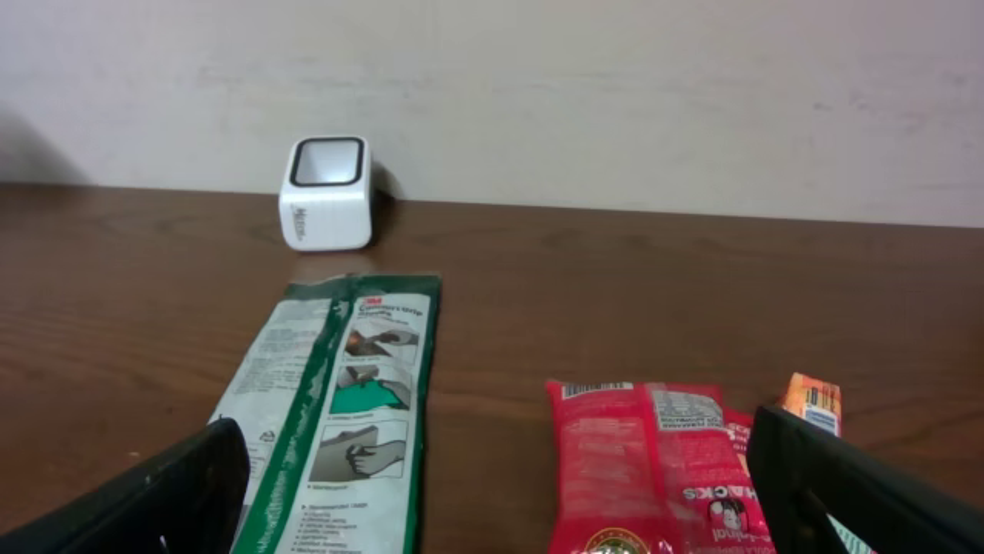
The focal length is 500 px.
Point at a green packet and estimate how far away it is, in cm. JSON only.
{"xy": [326, 393], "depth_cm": 32.0}
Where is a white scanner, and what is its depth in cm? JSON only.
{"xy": [326, 190], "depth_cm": 47.6}
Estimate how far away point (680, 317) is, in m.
0.416
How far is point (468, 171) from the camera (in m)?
0.590
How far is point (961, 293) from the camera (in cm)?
45.1
